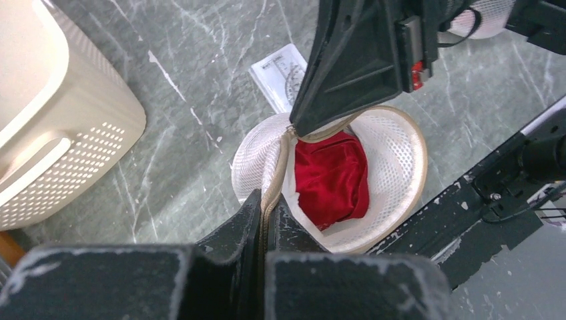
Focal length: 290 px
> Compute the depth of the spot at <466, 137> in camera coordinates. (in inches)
17.2 inches.
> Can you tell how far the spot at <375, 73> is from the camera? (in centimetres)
The depth is 19.6 centimetres.
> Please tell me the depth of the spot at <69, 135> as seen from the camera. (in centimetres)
The spot at <69, 135> sits about 28.3 centimetres away.
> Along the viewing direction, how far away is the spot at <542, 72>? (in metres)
The spot at <542, 72> sits about 0.455 metres away.
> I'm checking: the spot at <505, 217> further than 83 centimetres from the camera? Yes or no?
No
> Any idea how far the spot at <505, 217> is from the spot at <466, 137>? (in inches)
Roughly 5.0 inches.
